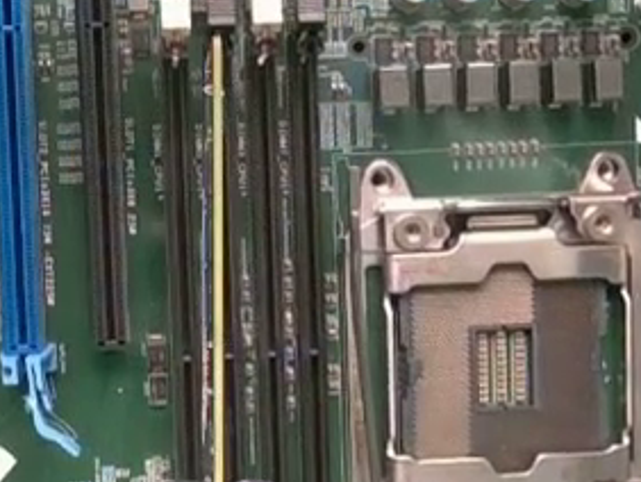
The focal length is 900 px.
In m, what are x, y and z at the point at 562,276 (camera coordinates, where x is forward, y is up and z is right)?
(0.228, -0.008, 0.057)

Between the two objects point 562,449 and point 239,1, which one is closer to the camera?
point 239,1

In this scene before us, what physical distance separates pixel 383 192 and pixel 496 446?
68mm

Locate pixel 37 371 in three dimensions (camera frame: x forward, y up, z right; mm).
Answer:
(196, -30, -64)

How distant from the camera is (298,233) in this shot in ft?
0.718

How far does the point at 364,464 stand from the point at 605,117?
0.341 feet

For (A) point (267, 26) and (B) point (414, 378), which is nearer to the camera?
(A) point (267, 26)

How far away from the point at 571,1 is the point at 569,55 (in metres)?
0.013

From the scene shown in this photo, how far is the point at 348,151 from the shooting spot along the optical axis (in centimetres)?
22.2

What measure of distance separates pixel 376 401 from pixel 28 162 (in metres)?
0.102

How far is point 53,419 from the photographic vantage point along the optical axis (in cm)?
21.2

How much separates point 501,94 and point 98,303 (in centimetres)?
10.9

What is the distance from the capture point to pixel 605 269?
230 mm

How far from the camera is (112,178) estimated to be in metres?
0.208

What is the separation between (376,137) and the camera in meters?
0.223

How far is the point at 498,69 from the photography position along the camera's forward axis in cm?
22.7

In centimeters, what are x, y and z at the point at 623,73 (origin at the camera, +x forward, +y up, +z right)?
(22.8, 4.0, 7.2)

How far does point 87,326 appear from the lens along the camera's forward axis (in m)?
0.212

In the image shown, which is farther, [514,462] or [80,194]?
[514,462]

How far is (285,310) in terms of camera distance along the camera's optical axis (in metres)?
0.219

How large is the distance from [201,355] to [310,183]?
1.94 inches
